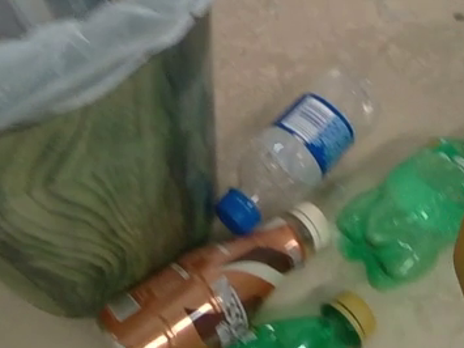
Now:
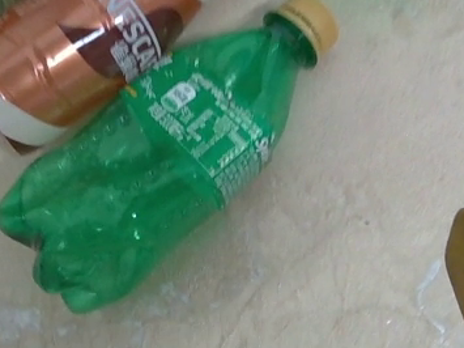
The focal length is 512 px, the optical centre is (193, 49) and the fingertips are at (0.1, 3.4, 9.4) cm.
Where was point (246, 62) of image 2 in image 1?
[310, 345]
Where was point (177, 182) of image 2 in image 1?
out of view
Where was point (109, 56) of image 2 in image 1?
[213, 331]
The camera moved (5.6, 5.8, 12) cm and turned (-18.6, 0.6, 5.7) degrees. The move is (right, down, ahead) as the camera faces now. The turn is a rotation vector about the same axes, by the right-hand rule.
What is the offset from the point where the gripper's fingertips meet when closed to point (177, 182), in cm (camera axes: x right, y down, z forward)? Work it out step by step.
Match in image 1: out of view, so can't triangulate
Depth ≈ 18.6 cm
Right of the camera = (x - centre x) * depth / focal length = (177 - 193) * 18.6 / 512 = -0.6 cm
Down from the camera = (y - centre y) * depth / focal length = (182 - 49) * 18.6 / 512 = 4.8 cm
From the fingertips = (right, down, depth) - fingertips = (-0.6, 4.8, 18.6) - (0.1, 3.4, 9.4) = (-0.7, 1.4, 9.2) cm
Would closing now pinch that exact spot? no
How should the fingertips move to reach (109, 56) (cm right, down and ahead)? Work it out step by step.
Match in image 1: (213, 331)
Lens distortion: small
With the camera's turn undone = (213, 331) rotated by (18.6, -0.6, -5.7) degrees = (223, 139)
Parallax in x = 223 - 109 = 114 px
Pixels from centre = 223 - 193 = 30 px
Depth = (focal length * move right - pixels from centre * move ahead) / parallax = (512 * 5.6 - 30 * 12) / 114 = (2867.2 - 360) / 114 = 2507.2 / 114 = 22.0 cm
Right of the camera = (x - centre x) * depth / focal length = (109 - 193) * 22.0 / 512 = -3.6 cm
Down from the camera = (y - centre y) * depth / focal length = (56 - 49) * 22.0 / 512 = 0.3 cm
From the fingertips = (right, down, depth) - fingertips = (-3.6, 0.3, 22.0) - (0.1, 3.4, 9.4) = (-3.7, -3.1, 12.6) cm
Would closing now pinch that exact spot? no
